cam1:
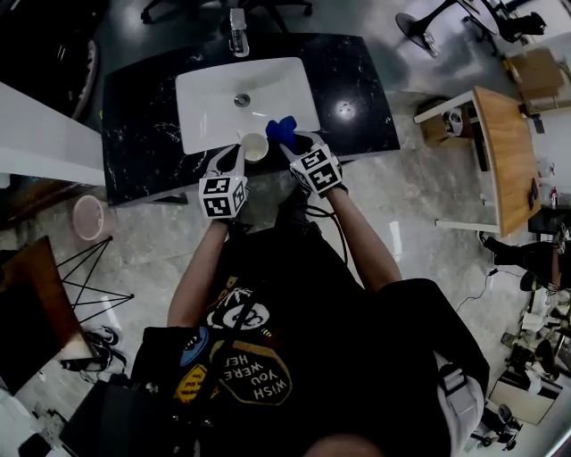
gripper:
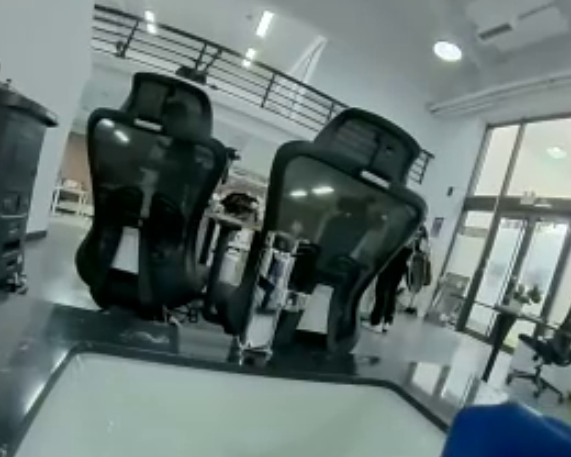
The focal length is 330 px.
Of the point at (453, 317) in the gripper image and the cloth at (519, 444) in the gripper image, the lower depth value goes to the cloth at (519, 444) in the gripper image.
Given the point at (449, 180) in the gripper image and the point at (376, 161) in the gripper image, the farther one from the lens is the point at (449, 180) in the gripper image.
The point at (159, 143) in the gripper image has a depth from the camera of 1120 millimetres.
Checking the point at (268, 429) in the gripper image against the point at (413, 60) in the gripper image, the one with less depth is the point at (268, 429) in the gripper image.
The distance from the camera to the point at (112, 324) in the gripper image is 438 millimetres.
